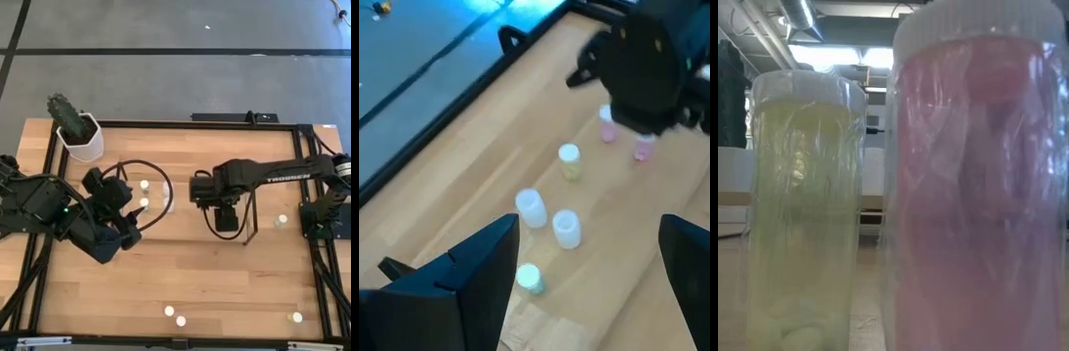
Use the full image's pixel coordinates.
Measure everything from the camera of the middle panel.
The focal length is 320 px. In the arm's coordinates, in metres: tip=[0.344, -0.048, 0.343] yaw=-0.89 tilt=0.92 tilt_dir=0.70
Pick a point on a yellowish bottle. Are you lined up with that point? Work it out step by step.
Yellowish bottle: at (569, 161)
Going straight down, the gripper lands at: (578, 336)
Gap right in the image ≈ -0.007 m
Gap up in the image ≈ 0.204 m
Image right, in the arm's axes = (cos(yaw), sin(yaw)) = (cos(-0.89), sin(-0.89)) = (0.629, -0.777)
Image up, in the arm's axes = (-sin(yaw), cos(yaw)) = (0.777, 0.629)
Move = gap right × image right + gap up × image up = -0.007 × (0.629, -0.777) + 0.204 × (0.777, 0.629) = (0.154, 0.134) m
Target = tip + move = (0.344, -0.048) + (0.154, 0.134) = (0.498, 0.086) m
Distance to move = √(0.154² + 0.134²) = 0.204 m
Lined up (within 0.02 m)? 0.204 ≥ 0.02, so no
